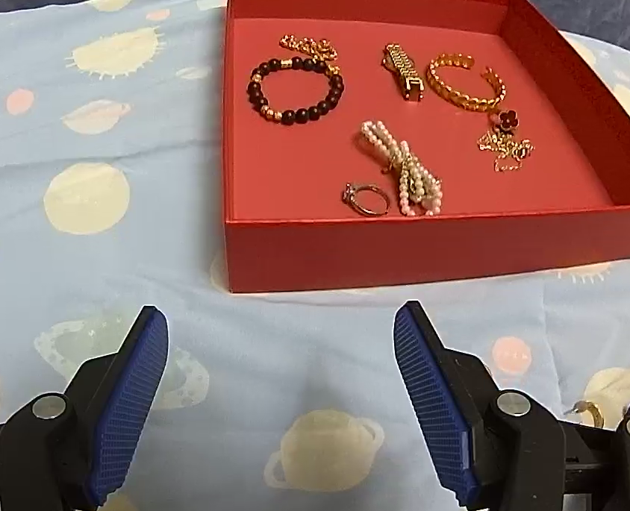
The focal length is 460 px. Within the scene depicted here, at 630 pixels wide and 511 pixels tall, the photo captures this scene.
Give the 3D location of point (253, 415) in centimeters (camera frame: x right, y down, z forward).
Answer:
(-2.2, 6.0, 16.4)

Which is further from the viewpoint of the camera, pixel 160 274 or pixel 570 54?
pixel 570 54

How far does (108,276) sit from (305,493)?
120 millimetres

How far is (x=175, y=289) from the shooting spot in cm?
18.8

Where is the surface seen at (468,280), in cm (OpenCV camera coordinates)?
(7.2, 1.3, 20.9)

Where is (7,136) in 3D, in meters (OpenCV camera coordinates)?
(-0.180, -0.066, 0.221)

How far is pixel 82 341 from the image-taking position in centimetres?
16.8

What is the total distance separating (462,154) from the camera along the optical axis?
25.9 cm

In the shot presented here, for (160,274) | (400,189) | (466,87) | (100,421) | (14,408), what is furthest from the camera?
(466,87)

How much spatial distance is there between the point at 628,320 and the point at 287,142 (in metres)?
0.213

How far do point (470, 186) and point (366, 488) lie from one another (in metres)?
0.166

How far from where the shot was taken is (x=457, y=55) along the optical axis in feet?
1.003

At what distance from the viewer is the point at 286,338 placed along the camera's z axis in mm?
183

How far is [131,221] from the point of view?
205 mm

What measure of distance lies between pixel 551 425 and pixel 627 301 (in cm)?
19.4

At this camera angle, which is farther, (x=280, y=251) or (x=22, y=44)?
(x=22, y=44)

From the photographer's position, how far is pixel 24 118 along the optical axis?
23.1cm

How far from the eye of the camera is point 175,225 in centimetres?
20.6

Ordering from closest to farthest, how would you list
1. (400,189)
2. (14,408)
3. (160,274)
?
(14,408)
(160,274)
(400,189)

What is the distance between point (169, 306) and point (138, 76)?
0.164 m

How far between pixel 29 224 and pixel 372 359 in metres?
0.170

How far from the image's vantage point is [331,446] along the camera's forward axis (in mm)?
161

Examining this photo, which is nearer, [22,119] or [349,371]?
[349,371]
